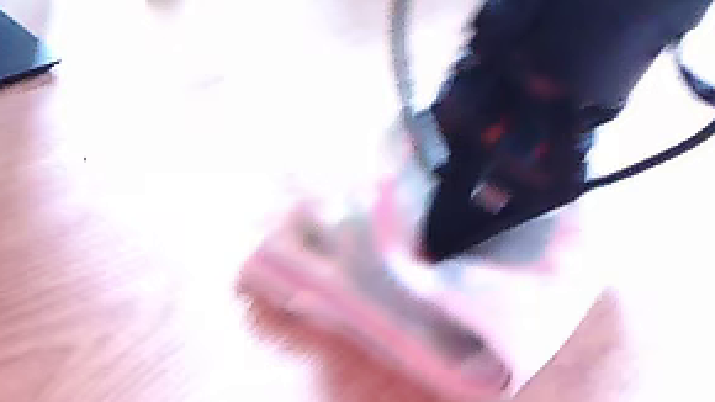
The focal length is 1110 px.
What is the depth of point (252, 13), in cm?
61.6
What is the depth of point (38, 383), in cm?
39.1
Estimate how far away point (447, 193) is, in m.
0.424
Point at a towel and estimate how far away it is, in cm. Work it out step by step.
Pixel: (472, 324)
Opposite edges: (309, 192), (569, 333)
Apparent size = √((569 - 309)² + (333 - 192)²) = 296 px
True size ≈ 12.5 cm
Distance = focal length · true size / apparent size = 1110 · 12.5 / 296 = 46.9 cm
